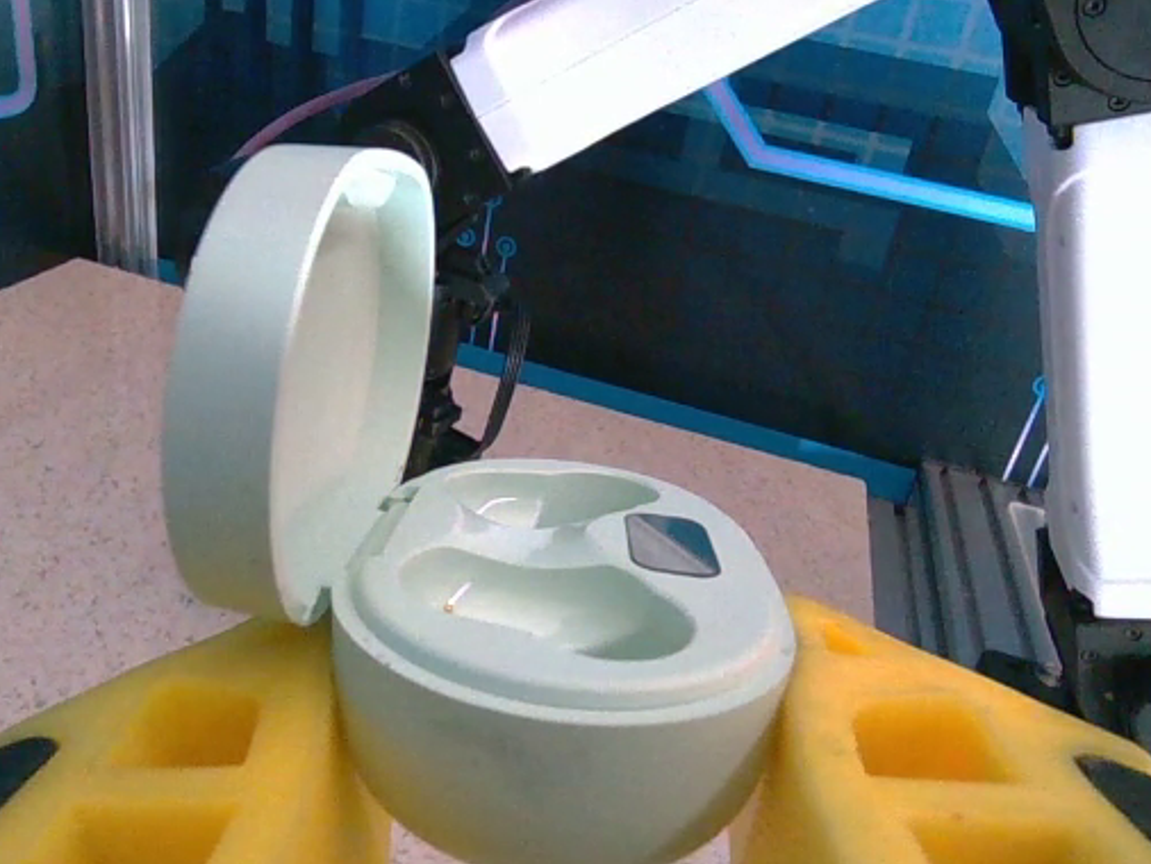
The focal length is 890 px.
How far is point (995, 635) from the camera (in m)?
0.517
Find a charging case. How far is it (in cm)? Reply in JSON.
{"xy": [540, 655], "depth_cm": 6.8}
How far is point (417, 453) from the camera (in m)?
0.404
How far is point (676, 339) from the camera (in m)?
0.718
